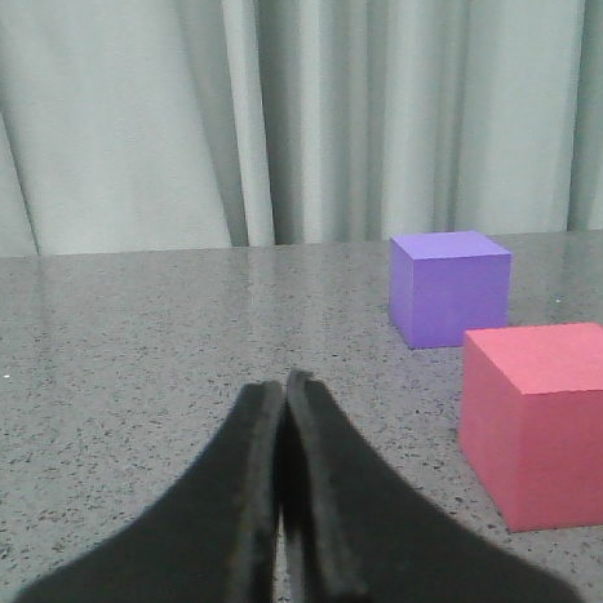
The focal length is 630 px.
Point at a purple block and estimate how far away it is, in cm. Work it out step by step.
Position in the image: (448, 278)
Opposite edges: (390, 292), (507, 286)
Span in pixels = sqrt((507 - 390)^2 + (292 - 286)^2) = 117 px
Real span: about 7.8 cm
Distance from the camera = focal length * real span / span in pixels = 630 * 7.8 / 117 = 42.0 cm
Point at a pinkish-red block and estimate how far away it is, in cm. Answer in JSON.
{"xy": [571, 415], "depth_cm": 22.8}
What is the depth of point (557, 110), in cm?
62.6
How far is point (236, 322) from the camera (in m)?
0.46
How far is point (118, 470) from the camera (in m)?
0.29
